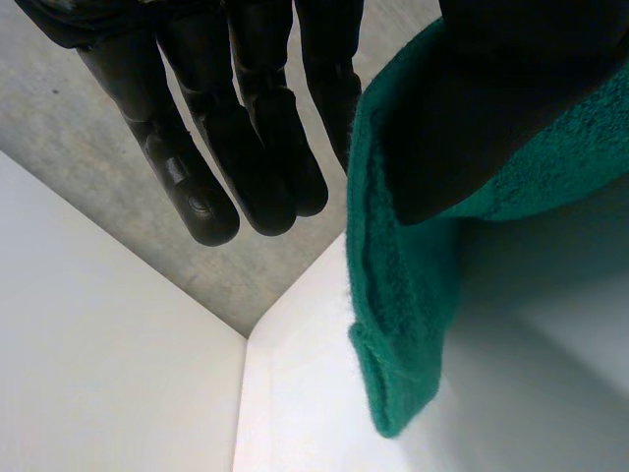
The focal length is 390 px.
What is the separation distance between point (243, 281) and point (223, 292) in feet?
0.130

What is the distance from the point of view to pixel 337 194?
65.2 centimetres

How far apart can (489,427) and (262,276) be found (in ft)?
1.674

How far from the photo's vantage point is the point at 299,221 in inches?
25.84

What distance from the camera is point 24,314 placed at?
38.7 centimetres

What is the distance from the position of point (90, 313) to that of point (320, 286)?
0.299 m

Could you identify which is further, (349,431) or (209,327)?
(209,327)

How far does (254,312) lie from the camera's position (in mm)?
690

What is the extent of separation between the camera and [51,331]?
394 mm

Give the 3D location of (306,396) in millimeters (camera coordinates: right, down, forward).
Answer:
(-10, 162, 395)

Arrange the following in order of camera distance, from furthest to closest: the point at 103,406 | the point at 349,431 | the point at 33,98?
the point at 33,98
the point at 103,406
the point at 349,431

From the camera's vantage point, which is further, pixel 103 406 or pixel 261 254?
pixel 261 254

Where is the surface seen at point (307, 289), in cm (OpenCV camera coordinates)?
(-1.3, 7.9, 60.8)

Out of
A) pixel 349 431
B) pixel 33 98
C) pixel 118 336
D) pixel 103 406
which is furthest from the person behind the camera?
pixel 33 98

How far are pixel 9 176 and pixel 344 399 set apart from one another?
1.812ft

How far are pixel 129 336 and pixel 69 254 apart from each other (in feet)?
0.474

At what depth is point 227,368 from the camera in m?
0.567

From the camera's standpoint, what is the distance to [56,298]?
0.433 m

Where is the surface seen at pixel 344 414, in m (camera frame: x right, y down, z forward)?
(0.025, 0.149, 0.326)

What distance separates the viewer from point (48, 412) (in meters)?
0.328

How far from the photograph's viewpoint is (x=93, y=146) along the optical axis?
1.937 ft

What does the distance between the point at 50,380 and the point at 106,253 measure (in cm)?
25.5

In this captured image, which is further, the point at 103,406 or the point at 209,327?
the point at 209,327
